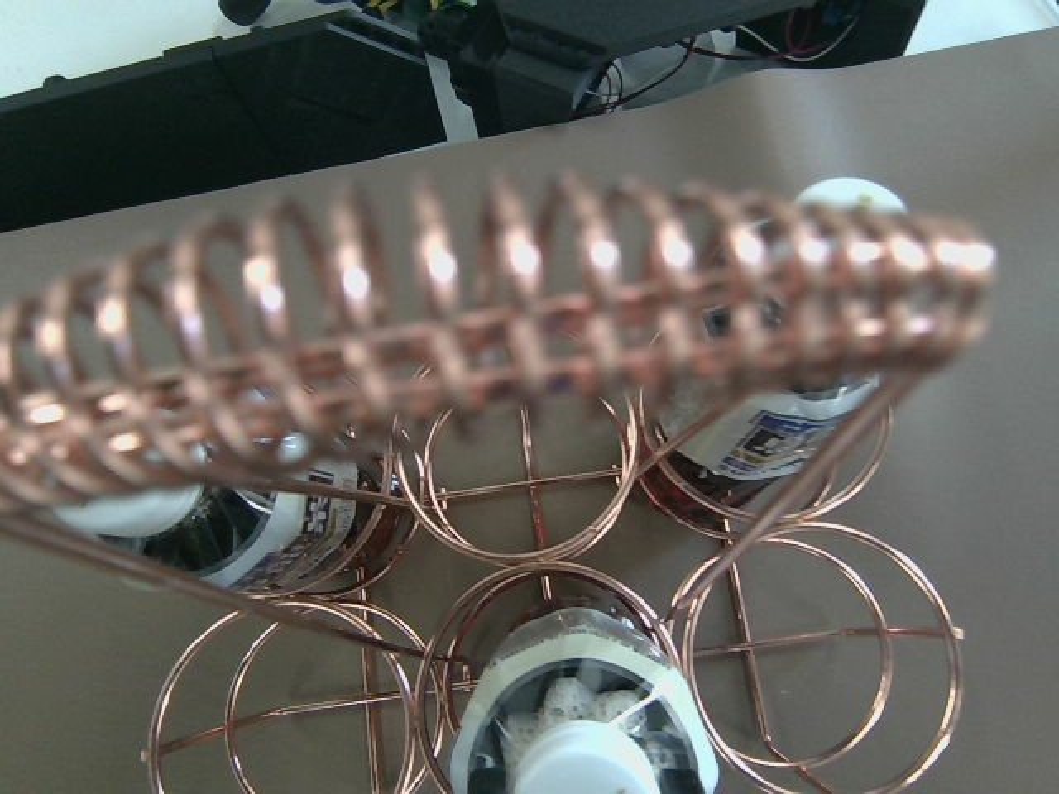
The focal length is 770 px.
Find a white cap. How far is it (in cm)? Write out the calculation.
Location: (586, 756)
Opposite edges: (523, 756), (646, 756)
Apparent span = 646 - 523 = 123 px
Actual span ≈ 2.7 cm
Distance = focal length · actual span / apparent span = 770 · 2.7 / 123 = 16.9 cm
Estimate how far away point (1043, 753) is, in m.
0.34
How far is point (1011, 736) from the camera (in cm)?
33.8
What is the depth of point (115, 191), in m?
0.47
